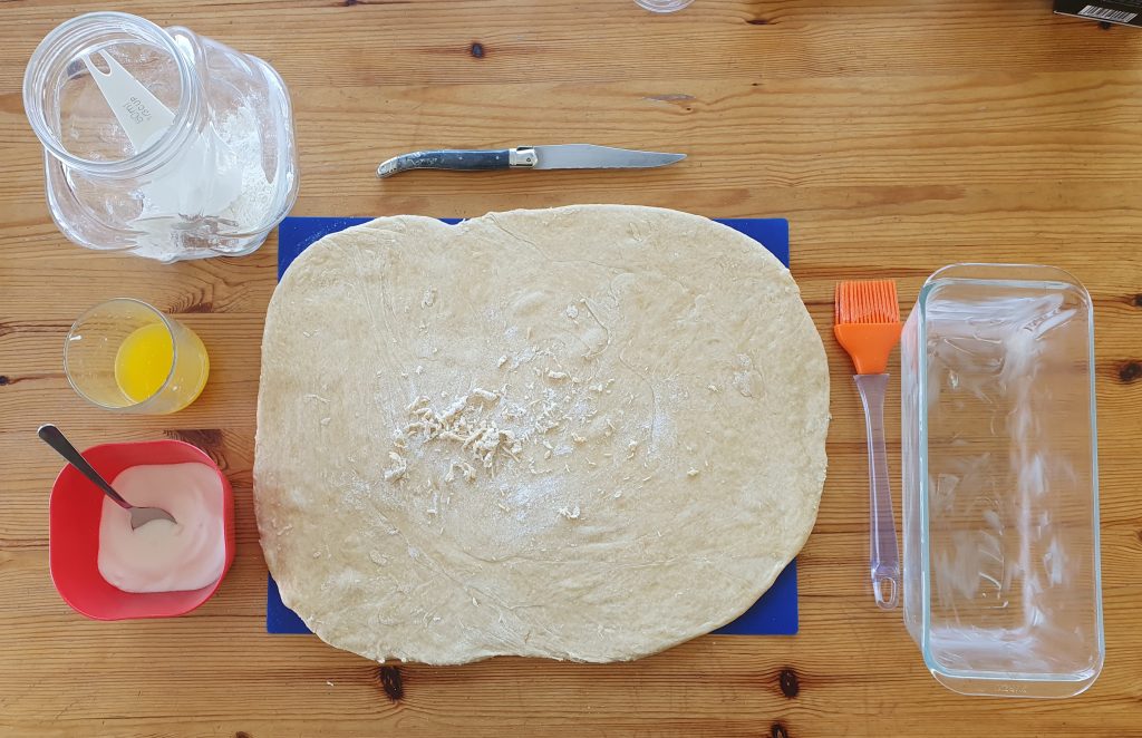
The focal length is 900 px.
Of the pair the knife and the glass jar near (175, 164), the one farther out is the knife.
Taking depth into account, the orange pastry brush near (871, 378) and the rolled out dough near (536, 434) are 9.4 inches apart.
Between the greased glass baking dish near (1000, 479) and the glass jar near (175, 164), the distance is 23.4 inches.
From the viewpoint of this photo, the orange pastry brush is 25.2 inches away.
Relative to the camera, the red bowl sits at a depth of 24.1 inches.
The red bowl near (85, 534) and the knife near (528, 157) are 15.7 inches apart.
The camera's distance to the rolled out dough near (536, 434) comes out to 24.5 inches.
The range from the camera to point (278, 343) is 24.8 inches.
